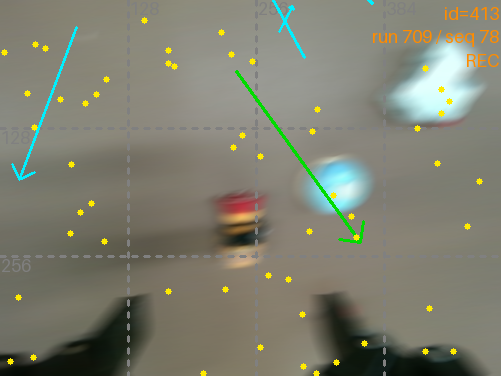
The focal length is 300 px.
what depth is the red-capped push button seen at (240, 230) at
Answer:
Depth: 12.6 inches.
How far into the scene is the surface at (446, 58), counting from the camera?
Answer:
12.1 inches, roughly.
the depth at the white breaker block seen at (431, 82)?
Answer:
12.2 inches or so.
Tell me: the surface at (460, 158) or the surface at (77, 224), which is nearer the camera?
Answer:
That's the surface at (77, 224).
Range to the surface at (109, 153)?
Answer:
12.1 inches from the camera.
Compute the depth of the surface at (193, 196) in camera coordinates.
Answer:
Roughly 13.0 inches from the viewpoint.
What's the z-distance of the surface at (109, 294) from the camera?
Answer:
I'd estimate 13.3 inches.
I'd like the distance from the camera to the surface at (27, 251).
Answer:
The depth is 12.4 inches.
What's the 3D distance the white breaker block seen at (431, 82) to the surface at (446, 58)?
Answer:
1.1 inches or so.
